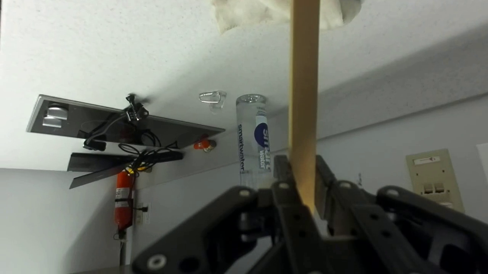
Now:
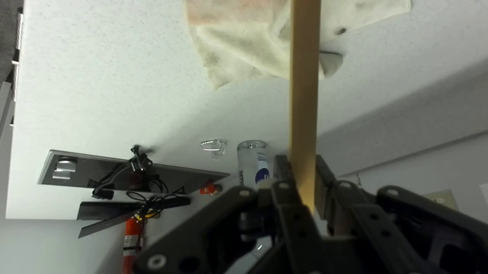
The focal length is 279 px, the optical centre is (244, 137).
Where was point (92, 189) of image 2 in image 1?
[83, 140]
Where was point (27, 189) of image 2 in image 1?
[15, 136]
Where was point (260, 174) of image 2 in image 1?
[259, 129]
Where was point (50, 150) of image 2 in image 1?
[39, 95]
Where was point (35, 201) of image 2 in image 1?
[23, 150]
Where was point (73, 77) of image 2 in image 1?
[65, 10]
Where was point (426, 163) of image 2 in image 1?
[427, 123]
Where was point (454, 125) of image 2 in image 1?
[461, 84]
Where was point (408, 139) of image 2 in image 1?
[412, 98]
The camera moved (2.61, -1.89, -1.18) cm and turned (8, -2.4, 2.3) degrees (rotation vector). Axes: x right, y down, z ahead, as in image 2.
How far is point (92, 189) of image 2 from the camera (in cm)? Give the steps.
Match in image 1: (83, 140)
Lens distortion: small
With the camera's turn undone = (83, 140) rotated by (-8, 2.4, -2.3) degrees = (97, 185)
Parallax in x = 97 − 92 = 5 px, too small to triangulate
Depth by eye ≈ 100.2 cm
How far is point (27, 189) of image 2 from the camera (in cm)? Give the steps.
Match in image 1: (15, 136)
Lens distortion: small
With the camera's turn undone = (15, 136) rotated by (-8, 2.4, -2.3) degrees = (32, 183)
Parallax in y = 183 − 189 = -6 px, too small to triangulate
Depth by eye ≈ 94.3 cm
